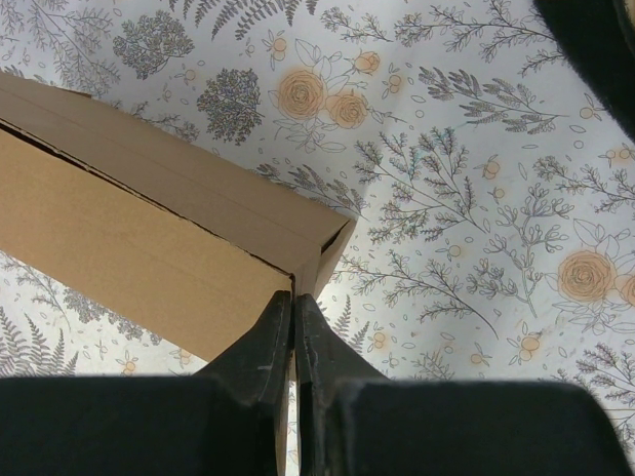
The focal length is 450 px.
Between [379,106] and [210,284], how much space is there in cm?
22.6

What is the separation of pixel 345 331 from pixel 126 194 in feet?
0.780

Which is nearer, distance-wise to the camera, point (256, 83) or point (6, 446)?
point (6, 446)

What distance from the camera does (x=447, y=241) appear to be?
0.358 metres

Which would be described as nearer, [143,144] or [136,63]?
[143,144]

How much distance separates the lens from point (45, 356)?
43.1cm

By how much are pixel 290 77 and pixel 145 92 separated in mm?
132

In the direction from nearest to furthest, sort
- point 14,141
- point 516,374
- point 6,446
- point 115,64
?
point 6,446 → point 14,141 → point 516,374 → point 115,64

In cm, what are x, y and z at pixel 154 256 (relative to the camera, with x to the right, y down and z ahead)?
(-7.3, 0.8, 19.5)

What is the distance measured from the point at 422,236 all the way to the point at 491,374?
0.414 feet

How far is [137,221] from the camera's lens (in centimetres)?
19.3

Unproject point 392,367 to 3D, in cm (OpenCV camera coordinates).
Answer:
(6.3, 11.0, 37.5)

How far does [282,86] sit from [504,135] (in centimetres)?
17.8

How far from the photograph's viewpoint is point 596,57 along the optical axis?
12.63 inches

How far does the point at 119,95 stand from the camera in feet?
1.271

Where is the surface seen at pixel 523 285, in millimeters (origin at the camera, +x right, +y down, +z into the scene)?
(161, 37, 353)

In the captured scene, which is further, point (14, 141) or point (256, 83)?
point (256, 83)

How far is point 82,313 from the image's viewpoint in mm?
418

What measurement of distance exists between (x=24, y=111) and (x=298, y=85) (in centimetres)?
20.2

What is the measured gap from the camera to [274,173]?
0.374 meters

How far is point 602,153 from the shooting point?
0.334 m

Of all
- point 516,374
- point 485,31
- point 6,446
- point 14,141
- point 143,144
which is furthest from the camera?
point 516,374

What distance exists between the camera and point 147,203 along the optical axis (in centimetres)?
19.0
